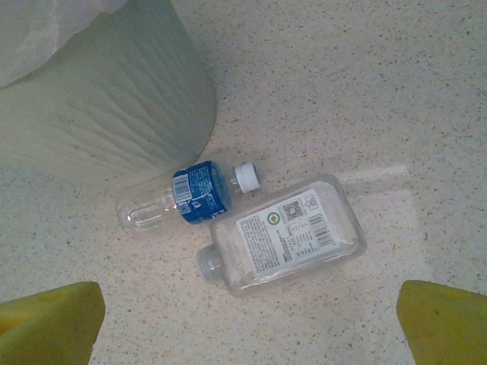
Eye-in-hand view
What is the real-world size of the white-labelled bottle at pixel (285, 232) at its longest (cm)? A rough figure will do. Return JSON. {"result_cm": 16}
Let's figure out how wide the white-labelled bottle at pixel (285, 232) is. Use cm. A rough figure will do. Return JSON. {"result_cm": 8}
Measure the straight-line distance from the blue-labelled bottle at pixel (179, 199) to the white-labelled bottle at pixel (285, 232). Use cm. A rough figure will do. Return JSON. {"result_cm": 11}
